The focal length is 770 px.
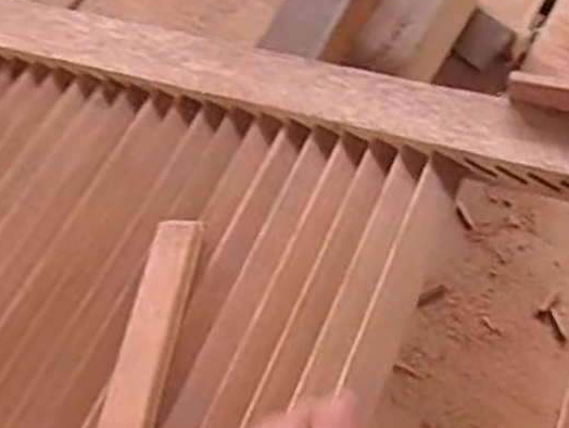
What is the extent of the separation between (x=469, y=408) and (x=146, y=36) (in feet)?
1.471

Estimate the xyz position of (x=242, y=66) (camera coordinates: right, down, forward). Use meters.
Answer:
(-0.034, -0.127, 0.678)

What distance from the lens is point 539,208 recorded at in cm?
77.3

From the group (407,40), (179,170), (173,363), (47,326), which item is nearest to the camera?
(173,363)

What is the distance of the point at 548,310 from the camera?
0.719 meters

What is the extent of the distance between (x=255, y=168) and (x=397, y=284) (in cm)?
15.6

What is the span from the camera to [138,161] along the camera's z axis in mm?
655

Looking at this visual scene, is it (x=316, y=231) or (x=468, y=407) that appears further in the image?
(x=468, y=407)

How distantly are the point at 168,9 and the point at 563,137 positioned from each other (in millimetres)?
579

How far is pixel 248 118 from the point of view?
0.658 metres

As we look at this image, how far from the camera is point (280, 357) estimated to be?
0.531 meters

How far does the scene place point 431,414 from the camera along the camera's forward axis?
691 mm

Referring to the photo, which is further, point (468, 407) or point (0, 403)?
point (468, 407)

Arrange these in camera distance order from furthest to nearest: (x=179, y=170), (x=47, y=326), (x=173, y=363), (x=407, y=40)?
(x=407, y=40)
(x=179, y=170)
(x=47, y=326)
(x=173, y=363)

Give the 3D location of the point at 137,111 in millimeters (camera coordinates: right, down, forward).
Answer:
(-124, -88, 686)

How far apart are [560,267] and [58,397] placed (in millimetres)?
474

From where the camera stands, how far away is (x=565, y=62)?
85.8 cm

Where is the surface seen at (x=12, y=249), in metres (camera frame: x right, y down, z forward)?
(-0.208, 0.028, 0.629)

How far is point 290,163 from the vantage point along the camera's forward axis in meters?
0.621

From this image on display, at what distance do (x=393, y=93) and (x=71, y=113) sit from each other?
0.281 m

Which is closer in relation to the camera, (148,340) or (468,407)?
(148,340)

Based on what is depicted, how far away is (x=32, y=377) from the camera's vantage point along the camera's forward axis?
56.4 cm

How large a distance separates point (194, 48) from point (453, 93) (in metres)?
0.238
